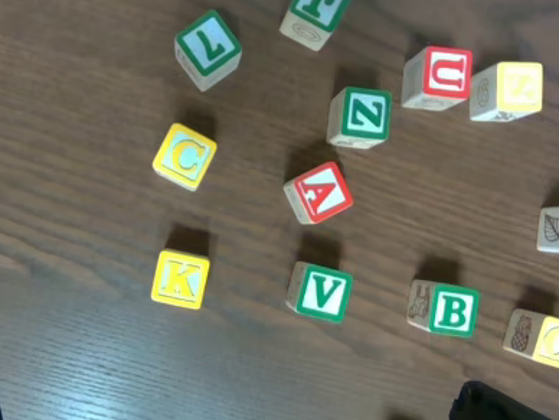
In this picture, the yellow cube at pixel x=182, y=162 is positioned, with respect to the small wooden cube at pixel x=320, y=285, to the left.
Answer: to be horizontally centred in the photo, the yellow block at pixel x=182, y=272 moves right.
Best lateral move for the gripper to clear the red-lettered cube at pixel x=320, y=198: left.
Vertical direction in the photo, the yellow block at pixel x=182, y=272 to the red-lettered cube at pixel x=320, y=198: up.
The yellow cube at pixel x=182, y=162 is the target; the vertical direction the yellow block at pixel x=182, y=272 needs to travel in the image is up.
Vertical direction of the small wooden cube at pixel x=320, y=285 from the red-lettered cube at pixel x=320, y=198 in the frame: down
